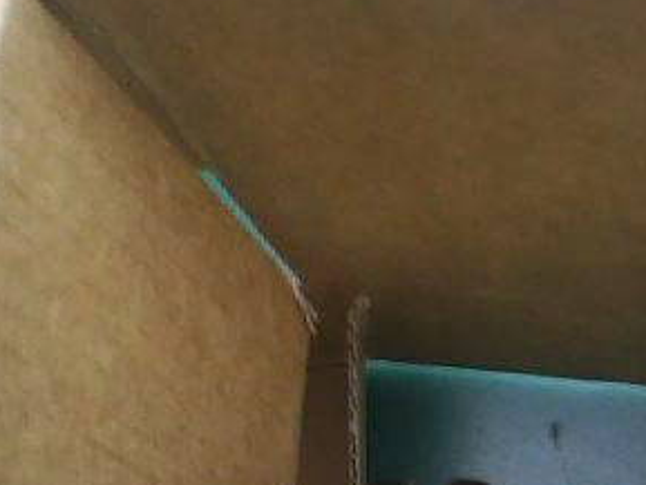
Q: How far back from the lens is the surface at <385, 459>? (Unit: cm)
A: 29.0
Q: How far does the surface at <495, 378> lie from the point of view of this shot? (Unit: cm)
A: 28.9
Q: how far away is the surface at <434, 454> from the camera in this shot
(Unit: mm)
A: 287
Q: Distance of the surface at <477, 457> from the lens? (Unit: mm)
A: 284
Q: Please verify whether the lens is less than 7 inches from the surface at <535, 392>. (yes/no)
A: no
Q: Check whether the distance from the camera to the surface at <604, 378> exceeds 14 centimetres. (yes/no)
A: yes
